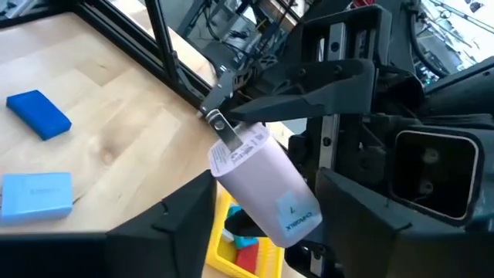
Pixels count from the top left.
For the light blue block @ column 36, row 193 to come early in a sideways sweep across the picture, which side should the sweep start on, right or left? left
If someone wrongly assumed the pink plug-in charger @ column 255, row 171 and the light blue block @ column 36, row 193 were equally far from the camera, would they overestimate or underestimate how big the pink plug-in charger @ column 255, row 171 is compared with the light blue block @ column 36, row 193? overestimate
If you rotated the image a half turn, which side of the light blue block @ column 36, row 193 would the pink plug-in charger @ column 255, row 171 be on, right or left? left
If the only one of the pink plug-in charger @ column 255, row 171 and the light blue block @ column 36, row 193 left unmoved is the one nearest the lens, is the pink plug-in charger @ column 255, row 171 left unmoved? yes
